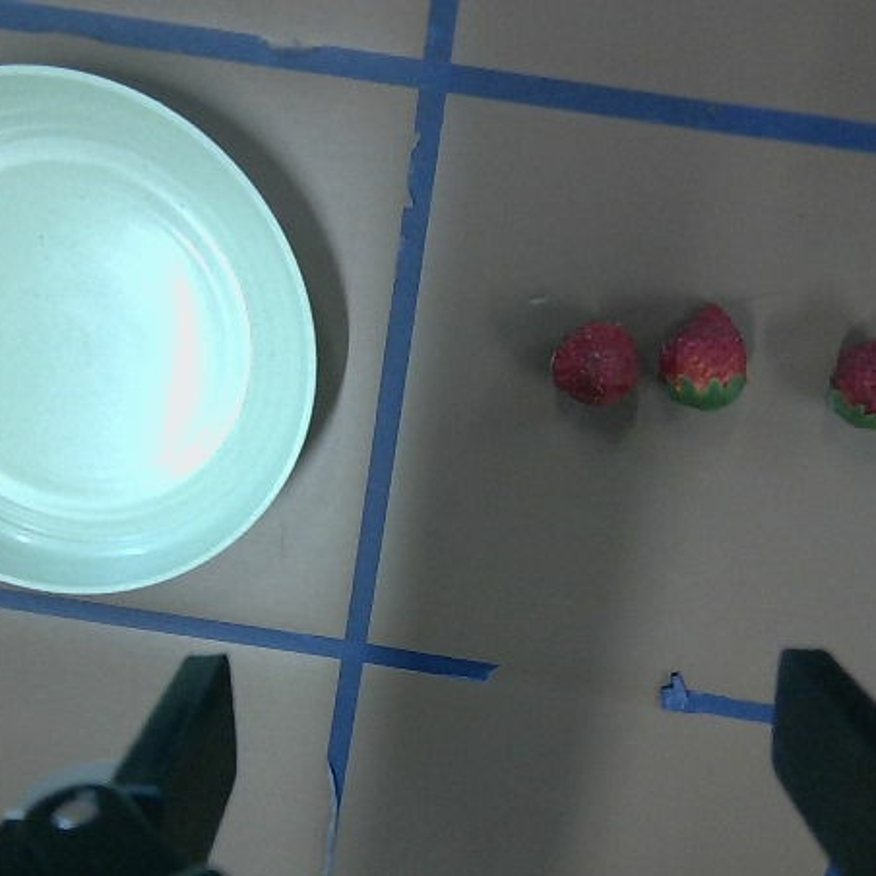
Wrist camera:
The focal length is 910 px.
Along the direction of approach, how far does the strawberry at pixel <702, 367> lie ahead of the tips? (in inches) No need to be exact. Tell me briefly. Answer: 7 inches along the approach axis.
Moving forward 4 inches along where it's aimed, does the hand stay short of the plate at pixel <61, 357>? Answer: yes
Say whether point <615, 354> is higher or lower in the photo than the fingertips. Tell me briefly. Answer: Point <615, 354> is higher in the photo.
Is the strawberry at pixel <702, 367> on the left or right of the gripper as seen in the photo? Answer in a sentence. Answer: For the strawberry at pixel <702, 367>, it's right.
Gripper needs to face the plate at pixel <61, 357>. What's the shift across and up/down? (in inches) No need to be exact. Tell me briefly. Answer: Just 6 inches left and 1 inch up.
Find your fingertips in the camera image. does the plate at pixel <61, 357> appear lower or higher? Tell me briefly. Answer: In the camera image, the plate at pixel <61, 357> appears higher than the fingertips.
